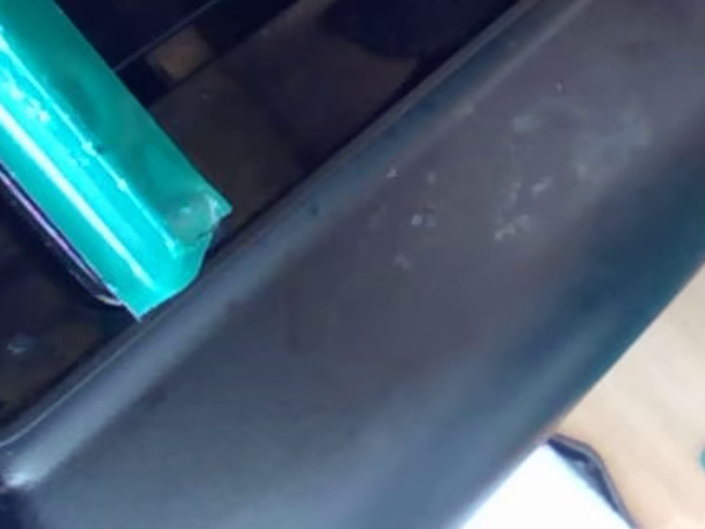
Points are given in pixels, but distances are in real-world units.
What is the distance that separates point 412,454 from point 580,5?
0.082 metres

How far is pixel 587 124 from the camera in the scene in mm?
204

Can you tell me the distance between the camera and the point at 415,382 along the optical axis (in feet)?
0.623

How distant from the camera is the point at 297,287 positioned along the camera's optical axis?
181 mm

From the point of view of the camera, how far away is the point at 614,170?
0.676ft

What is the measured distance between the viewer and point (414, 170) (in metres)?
0.190

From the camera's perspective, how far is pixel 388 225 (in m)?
0.188

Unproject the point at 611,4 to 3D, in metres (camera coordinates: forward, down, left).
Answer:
(0.207, -0.046, -0.045)

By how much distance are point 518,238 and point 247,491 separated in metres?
0.060

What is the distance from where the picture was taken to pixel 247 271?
178 mm

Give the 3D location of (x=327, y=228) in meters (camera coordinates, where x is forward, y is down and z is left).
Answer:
(0.184, -0.006, 0.004)

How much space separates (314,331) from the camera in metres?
0.182
